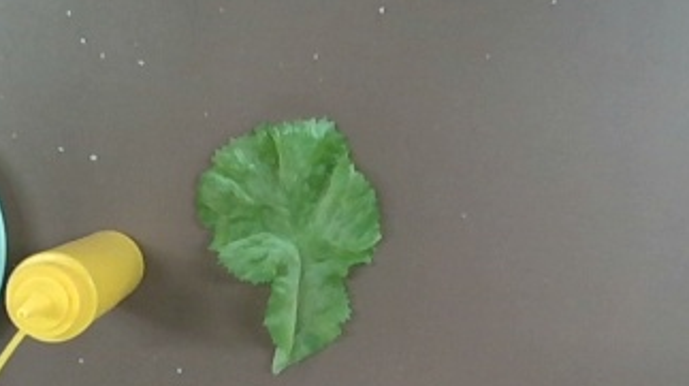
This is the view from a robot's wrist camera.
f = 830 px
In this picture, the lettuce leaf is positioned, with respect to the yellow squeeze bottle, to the right.
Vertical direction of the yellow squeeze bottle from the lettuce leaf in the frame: down
